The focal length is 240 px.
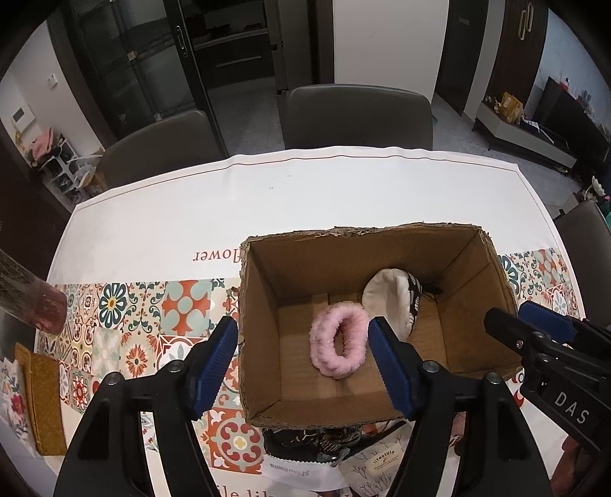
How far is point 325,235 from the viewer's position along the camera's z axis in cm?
19.2

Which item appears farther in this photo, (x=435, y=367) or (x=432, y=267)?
(x=432, y=267)

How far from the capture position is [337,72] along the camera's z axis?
91.8cm

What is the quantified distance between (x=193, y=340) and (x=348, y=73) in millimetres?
1306

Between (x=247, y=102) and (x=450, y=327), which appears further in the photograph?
(x=247, y=102)

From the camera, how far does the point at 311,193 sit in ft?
1.375

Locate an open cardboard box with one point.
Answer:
(264, 306)

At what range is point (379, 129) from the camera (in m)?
0.483

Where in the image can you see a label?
(378, 459)

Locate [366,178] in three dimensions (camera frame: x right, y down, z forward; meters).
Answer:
(0.125, -0.160, 0.431)

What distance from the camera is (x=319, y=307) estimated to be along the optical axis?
0.304m

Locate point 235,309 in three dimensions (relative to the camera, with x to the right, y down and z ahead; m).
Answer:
(-0.097, 0.071, 0.326)

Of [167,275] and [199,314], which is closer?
[199,314]

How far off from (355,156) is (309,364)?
0.413 meters

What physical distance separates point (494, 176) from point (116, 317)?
2.988ft

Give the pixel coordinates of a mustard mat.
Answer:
(42,398)

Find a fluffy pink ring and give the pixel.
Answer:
(336,344)

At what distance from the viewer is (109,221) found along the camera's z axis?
17.48 inches

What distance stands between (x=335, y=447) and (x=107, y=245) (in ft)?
1.931

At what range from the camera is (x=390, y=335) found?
0.317 ft

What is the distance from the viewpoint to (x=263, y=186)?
436 mm
